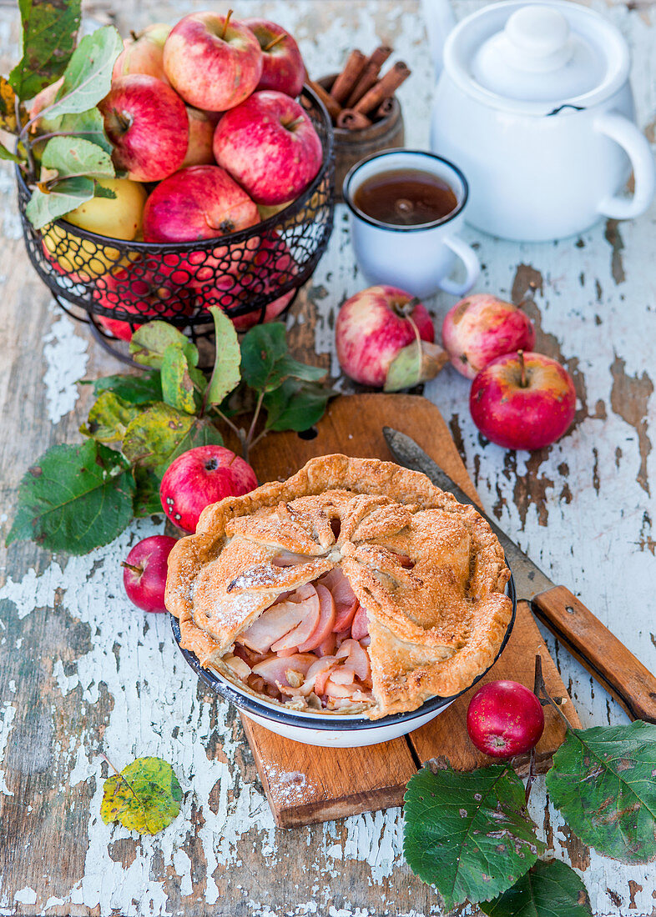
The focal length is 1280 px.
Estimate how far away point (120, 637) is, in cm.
89.6
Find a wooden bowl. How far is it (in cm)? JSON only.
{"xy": [363, 139], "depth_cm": 111.3}
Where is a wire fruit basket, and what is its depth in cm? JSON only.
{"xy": [187, 268], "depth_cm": 92.4}
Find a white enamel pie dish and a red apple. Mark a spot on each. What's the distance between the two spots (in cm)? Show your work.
White enamel pie dish: pixel (325, 721), depth: about 75.0 cm
Red apple: pixel (197, 207), depth: about 90.8 cm
Difference in the image plane: about 34.6 cm
Depth difference = 90.8 - 75.0 = 15.8 cm
Straight-line distance = sqrt(difference in the image plane^2 + depth difference^2) = sqrt(34.6^2 + 15.8^2) = 38.0 cm
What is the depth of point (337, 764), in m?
0.816
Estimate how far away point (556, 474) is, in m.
0.985
